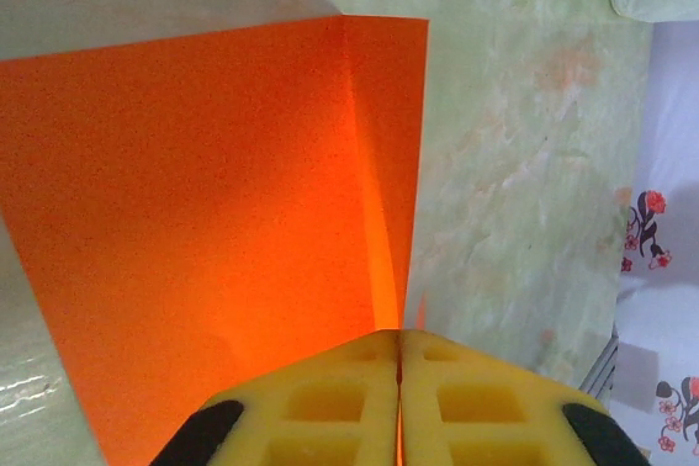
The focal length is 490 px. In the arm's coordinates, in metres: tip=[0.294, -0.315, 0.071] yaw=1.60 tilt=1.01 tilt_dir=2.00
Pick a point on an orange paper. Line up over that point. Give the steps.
Orange paper: pixel (210, 190)
Going straight down, the gripper lands at: (225, 264)
Gap right in the image ≈ -0.003 m
Gap up in the image ≈ 0.020 m
Image right, in the arm's axes = (cos(yaw), sin(yaw)) = (cos(1.60), sin(1.60)) = (-0.029, 1.000)
Image up, in the arm's axes = (-sin(yaw), cos(yaw)) = (-1.000, -0.029)
Move = gap right × image right + gap up × image up = -0.003 × (-0.029, 1.000) + 0.020 × (-1.000, -0.029) = (-0.020, -0.004) m
Target = tip + move = (0.294, -0.315) + (-0.020, -0.004) = (0.274, -0.319) m
Distance to move = √((-0.020)² + (-0.004)²) = 0.02040 m
Lined up to begin with (within 0.02 m)? 0.02040 ≥ 0.02, so no
